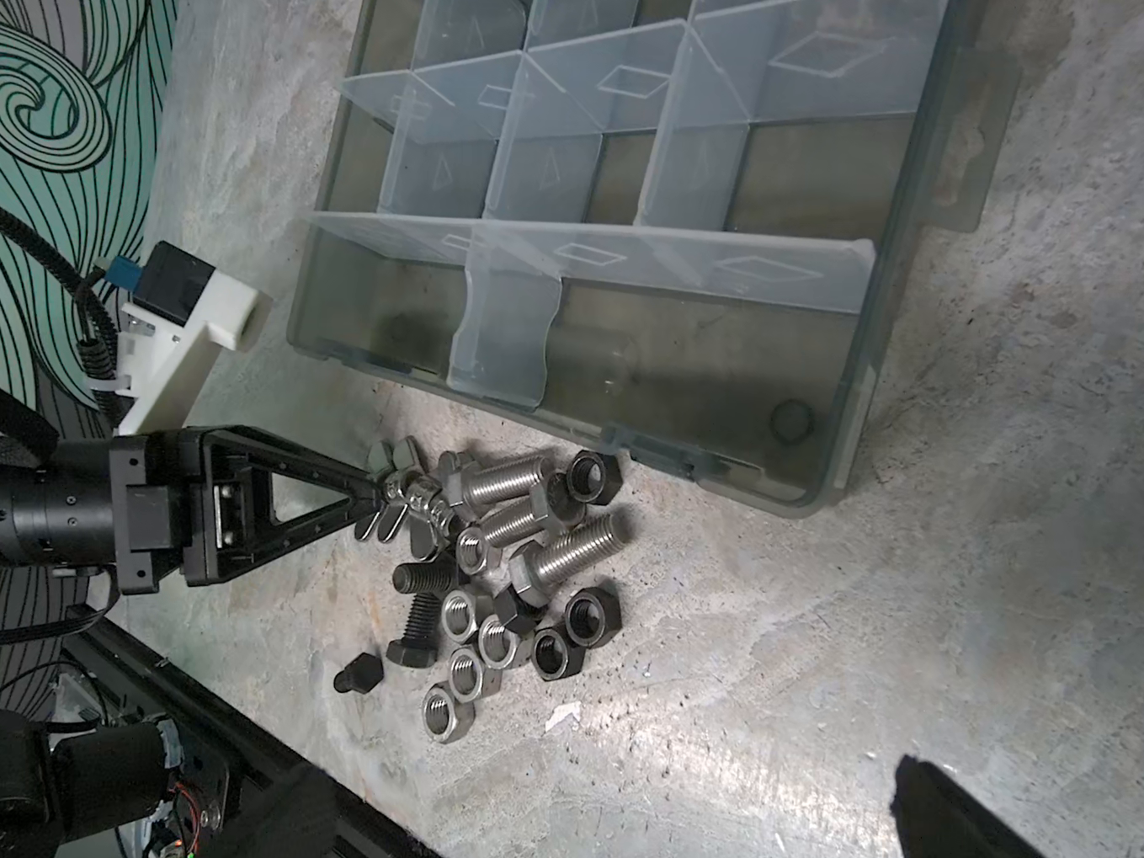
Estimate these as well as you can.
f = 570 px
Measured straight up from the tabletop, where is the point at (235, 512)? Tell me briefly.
Its height is 78 mm.
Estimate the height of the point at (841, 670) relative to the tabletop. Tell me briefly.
It's 0 mm up.
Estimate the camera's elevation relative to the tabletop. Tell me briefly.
It's 205 mm up.
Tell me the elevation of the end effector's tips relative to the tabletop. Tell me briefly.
I'd estimate 122 mm.
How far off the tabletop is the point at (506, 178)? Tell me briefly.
It's 53 mm up.
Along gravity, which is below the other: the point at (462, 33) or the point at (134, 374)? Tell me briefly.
The point at (462, 33) is lower.
